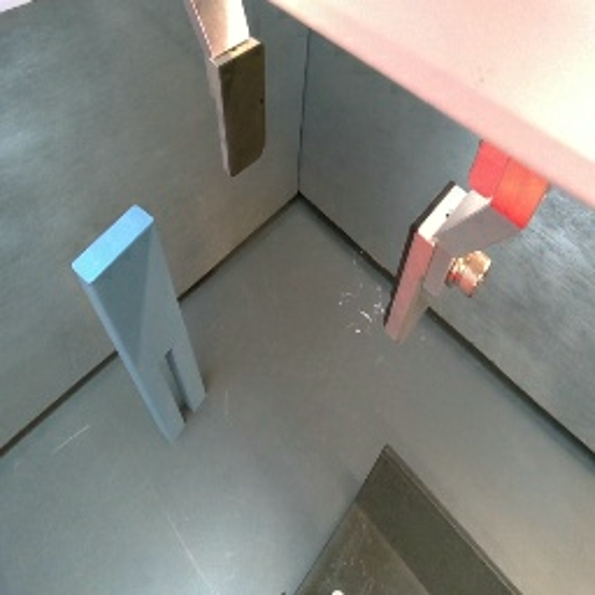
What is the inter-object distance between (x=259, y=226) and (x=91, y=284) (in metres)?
0.230

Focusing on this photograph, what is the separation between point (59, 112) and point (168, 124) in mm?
86

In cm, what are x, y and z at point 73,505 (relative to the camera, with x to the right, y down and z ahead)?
(-15.9, 11.3, 26.3)

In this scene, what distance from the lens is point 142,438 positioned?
0.287 meters

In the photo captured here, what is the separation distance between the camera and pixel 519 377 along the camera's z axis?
29.5cm

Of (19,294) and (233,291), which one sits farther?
(233,291)

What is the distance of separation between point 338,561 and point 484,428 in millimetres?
143

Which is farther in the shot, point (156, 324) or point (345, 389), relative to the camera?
point (345, 389)

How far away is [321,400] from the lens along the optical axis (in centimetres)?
30.1

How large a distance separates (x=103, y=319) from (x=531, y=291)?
31.0cm

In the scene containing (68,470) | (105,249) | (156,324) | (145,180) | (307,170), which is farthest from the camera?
(307,170)

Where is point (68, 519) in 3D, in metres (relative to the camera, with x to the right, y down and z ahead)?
(-0.159, 0.118, 0.259)

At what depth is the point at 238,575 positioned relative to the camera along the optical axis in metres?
0.243

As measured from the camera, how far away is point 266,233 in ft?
1.279

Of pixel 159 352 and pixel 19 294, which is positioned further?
pixel 19 294

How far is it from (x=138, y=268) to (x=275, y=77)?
10.22 inches

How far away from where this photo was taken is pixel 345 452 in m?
0.281

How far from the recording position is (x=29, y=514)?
261mm

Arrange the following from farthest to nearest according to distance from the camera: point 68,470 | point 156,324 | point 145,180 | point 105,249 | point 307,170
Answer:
point 307,170, point 145,180, point 68,470, point 156,324, point 105,249

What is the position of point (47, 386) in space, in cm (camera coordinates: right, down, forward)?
(-19.5, 5.2, 28.9)

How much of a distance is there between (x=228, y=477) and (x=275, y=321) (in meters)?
0.112

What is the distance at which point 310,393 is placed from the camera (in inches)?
11.96

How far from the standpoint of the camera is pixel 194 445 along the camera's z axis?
284mm
